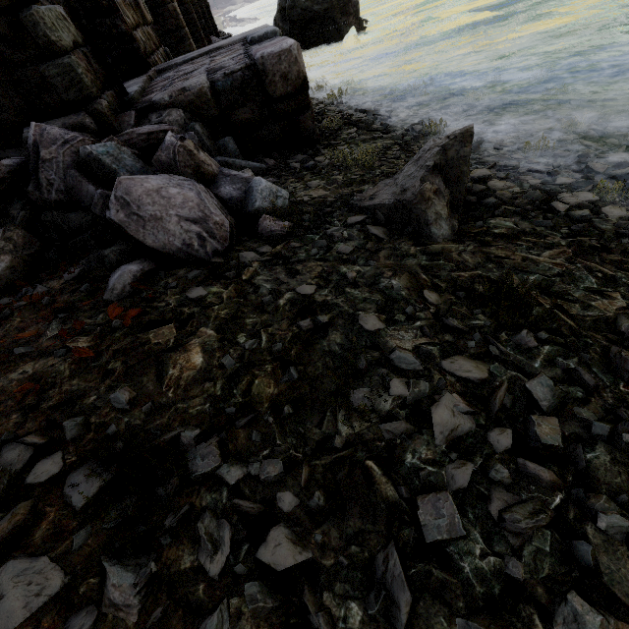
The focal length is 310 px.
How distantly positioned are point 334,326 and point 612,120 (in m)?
5.29

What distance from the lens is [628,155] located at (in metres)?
3.17

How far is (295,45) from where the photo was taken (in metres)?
3.79

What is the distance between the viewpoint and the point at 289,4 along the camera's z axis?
21.4 metres

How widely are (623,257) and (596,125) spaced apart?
123 inches

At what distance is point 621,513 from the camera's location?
100 cm

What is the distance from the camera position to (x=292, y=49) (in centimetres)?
381

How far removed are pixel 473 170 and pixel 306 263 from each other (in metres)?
2.38

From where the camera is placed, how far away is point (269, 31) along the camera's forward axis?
477 centimetres

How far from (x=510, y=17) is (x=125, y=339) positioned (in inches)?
721

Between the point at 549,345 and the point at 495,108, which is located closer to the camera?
the point at 549,345

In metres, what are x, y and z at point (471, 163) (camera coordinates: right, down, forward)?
(1.77, -1.70, 3.55)

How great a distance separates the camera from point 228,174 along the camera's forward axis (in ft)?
10.3

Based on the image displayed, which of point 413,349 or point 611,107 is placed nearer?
point 413,349

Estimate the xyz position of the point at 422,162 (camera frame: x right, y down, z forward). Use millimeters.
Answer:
(930, -1312, 2717)

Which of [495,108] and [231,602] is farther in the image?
[495,108]

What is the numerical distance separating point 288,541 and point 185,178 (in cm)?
267

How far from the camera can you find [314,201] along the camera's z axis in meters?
3.10

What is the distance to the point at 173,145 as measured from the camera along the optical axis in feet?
9.29

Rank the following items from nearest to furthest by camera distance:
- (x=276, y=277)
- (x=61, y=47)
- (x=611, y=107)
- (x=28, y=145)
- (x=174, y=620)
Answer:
1. (x=174, y=620)
2. (x=276, y=277)
3. (x=28, y=145)
4. (x=61, y=47)
5. (x=611, y=107)

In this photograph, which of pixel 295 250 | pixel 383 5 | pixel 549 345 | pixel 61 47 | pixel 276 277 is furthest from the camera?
pixel 383 5

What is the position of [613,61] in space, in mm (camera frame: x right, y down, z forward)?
(6152, -5202, 6465)

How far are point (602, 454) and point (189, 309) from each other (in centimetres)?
207
